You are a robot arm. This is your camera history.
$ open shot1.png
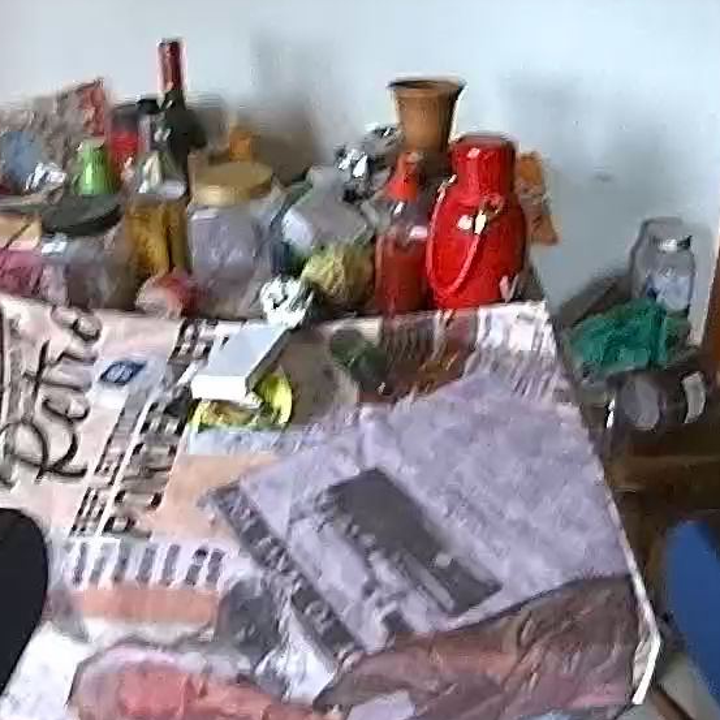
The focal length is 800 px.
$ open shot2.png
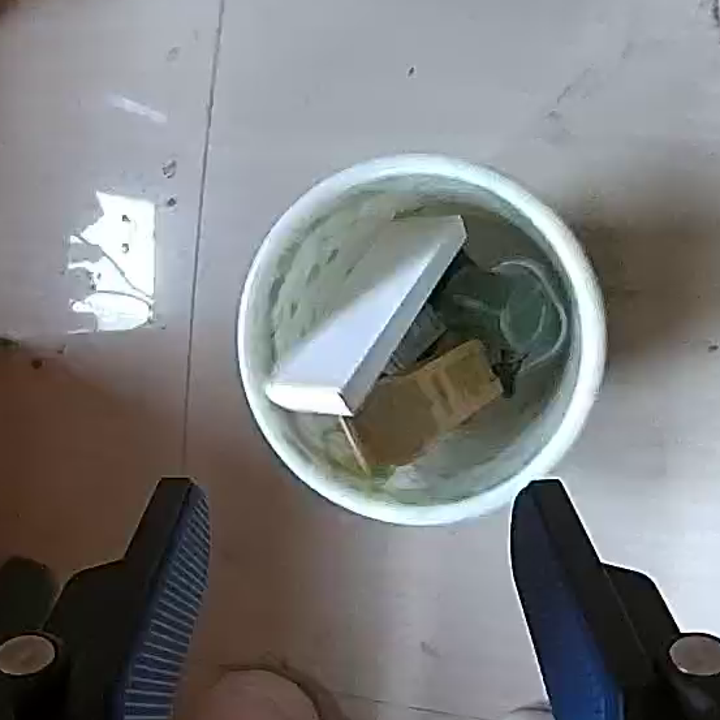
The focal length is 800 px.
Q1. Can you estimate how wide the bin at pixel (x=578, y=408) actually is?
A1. 18.2 centimetres.

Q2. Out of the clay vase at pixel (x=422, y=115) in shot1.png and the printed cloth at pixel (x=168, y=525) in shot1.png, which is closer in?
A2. The printed cloth.

